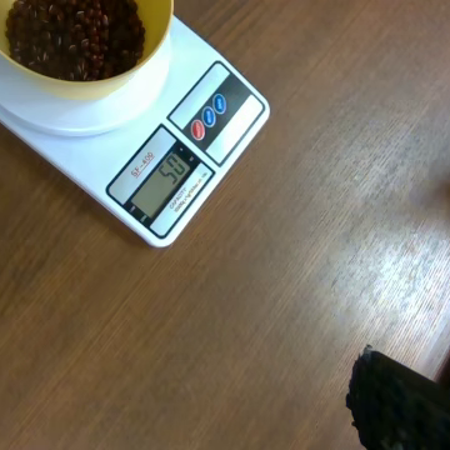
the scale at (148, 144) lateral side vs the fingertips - Left
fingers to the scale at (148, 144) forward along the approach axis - 22 cm
